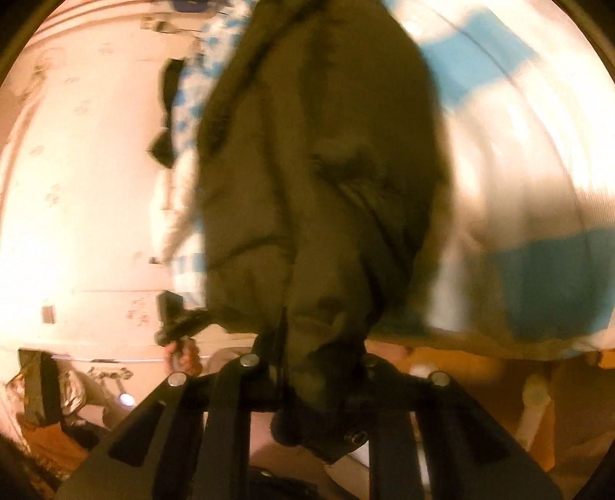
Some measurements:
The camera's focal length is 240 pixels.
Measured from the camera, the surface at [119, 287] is 754 millimetres away.
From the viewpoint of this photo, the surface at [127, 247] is 785 millimetres away.
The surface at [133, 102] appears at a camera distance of 787 millimetres.
